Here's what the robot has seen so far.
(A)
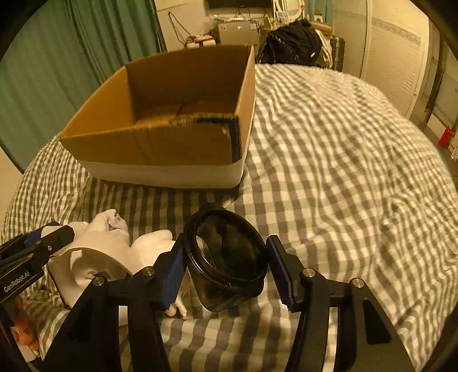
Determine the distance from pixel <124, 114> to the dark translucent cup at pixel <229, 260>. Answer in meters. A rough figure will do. 0.28 meters.
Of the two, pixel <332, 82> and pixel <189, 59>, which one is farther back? Pixel <332, 82>.
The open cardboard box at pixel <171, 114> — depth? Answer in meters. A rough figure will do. 0.27 meters.
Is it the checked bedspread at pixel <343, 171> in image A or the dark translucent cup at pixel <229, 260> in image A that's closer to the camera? The dark translucent cup.
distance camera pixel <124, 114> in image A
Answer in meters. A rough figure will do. 0.24 meters.
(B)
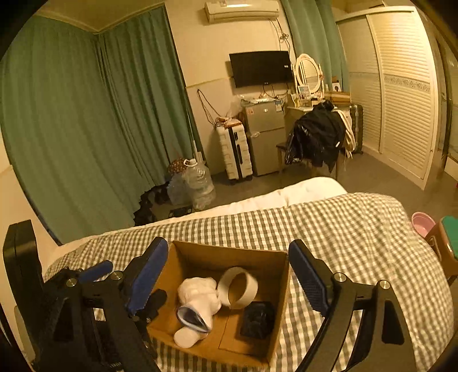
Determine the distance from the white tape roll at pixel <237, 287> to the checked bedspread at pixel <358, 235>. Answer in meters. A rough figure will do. 0.30 meters.
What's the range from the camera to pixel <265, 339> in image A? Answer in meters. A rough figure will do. 0.09 meters.
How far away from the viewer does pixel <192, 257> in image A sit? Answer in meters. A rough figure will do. 0.09 meters.
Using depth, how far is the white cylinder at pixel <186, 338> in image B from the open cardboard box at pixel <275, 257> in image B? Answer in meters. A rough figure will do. 0.19 meters.
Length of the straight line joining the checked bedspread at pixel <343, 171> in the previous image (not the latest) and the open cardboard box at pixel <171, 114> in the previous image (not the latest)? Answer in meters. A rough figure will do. 0.27 meters.
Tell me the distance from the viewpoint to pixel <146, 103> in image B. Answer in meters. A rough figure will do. 1.73 meters.
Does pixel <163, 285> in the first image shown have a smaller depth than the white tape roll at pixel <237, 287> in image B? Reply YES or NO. YES.
